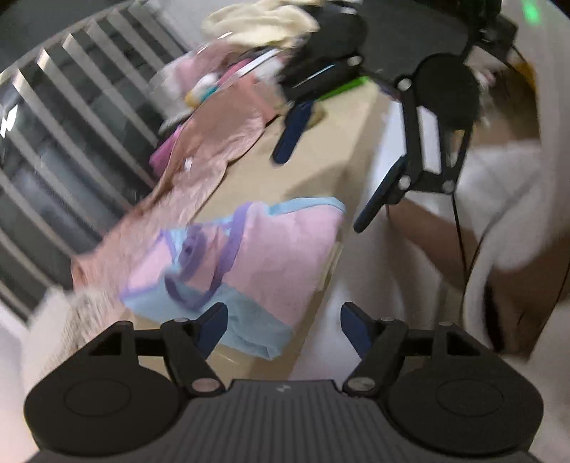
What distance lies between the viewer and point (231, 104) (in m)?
0.55

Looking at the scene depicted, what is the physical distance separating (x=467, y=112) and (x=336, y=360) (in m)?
0.19

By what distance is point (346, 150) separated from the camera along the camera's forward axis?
294 mm

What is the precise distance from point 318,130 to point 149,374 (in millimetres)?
384

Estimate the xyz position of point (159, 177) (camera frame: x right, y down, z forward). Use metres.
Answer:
(-0.479, -0.251, 0.924)

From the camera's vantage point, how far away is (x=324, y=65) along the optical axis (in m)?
0.15

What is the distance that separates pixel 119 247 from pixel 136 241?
8.32 inches

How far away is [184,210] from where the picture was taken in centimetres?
50.3

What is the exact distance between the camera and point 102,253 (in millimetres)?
741

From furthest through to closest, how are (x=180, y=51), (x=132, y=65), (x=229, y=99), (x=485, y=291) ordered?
(x=180, y=51)
(x=132, y=65)
(x=229, y=99)
(x=485, y=291)

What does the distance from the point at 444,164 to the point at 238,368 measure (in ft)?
0.60

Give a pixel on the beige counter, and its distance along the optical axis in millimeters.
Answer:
(320, 160), 308 millimeters

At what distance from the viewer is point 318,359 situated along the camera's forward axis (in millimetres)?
197

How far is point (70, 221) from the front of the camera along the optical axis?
27.61 inches

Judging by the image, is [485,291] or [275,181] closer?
[485,291]

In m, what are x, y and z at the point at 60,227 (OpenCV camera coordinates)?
(-0.766, -0.052, 0.675)

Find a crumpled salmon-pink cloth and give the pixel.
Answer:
[200,156]

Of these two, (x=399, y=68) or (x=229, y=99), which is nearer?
(x=399, y=68)

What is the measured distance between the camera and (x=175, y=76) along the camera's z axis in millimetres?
735
